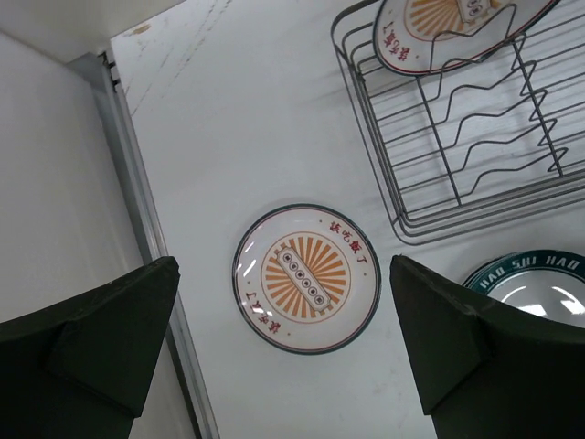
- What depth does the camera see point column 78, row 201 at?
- Roughly 526mm.
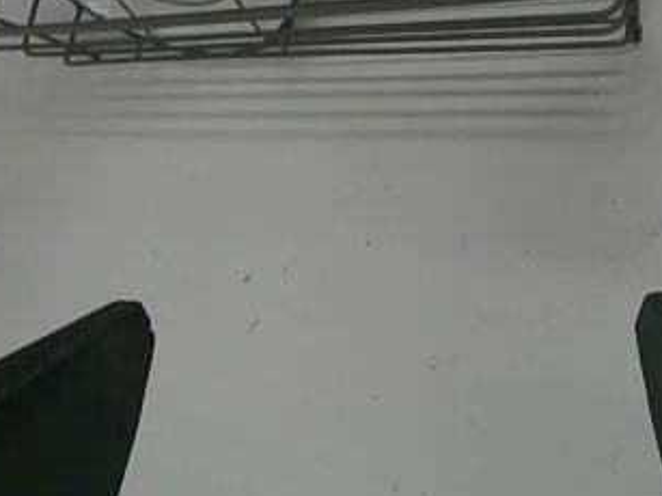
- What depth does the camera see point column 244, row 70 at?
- Roughly 520mm.
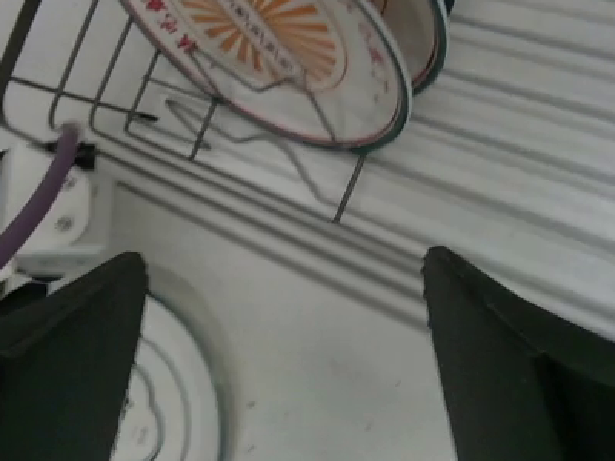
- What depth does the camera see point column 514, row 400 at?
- Roughly 90mm.
